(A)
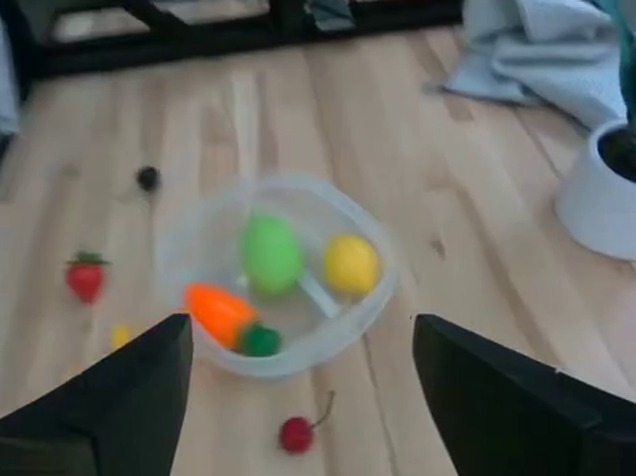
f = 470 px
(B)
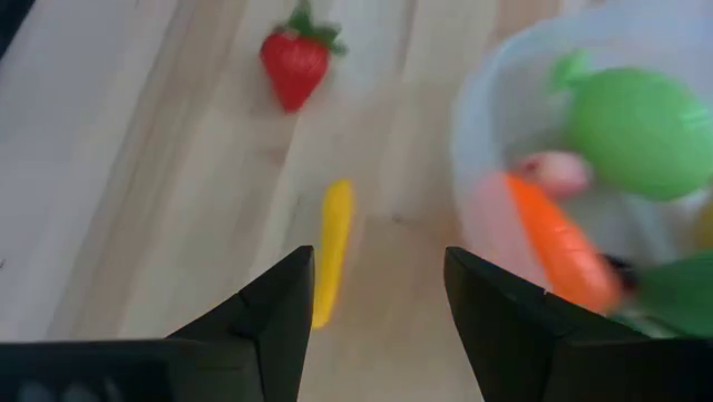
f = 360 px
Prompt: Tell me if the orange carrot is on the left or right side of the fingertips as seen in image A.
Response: left

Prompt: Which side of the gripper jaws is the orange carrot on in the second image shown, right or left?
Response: right

